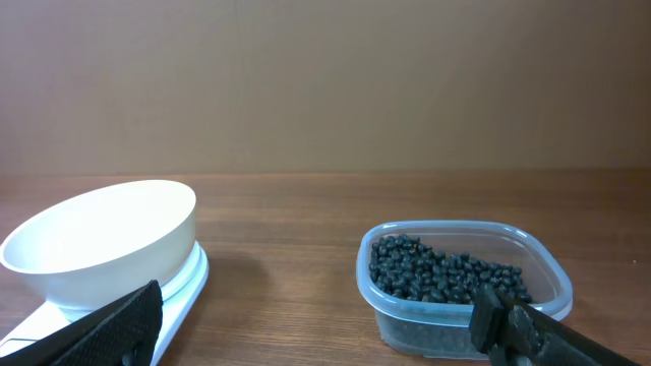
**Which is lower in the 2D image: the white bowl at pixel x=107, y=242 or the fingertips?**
the fingertips

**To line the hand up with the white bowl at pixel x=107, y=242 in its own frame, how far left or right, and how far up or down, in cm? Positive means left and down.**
[+25.2, +15.1]

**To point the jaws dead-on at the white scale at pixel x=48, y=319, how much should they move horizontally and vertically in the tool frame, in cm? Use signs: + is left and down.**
[+26.5, +18.0]

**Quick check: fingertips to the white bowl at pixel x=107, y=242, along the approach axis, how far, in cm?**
24.5

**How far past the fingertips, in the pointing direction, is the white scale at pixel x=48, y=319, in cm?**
15.8

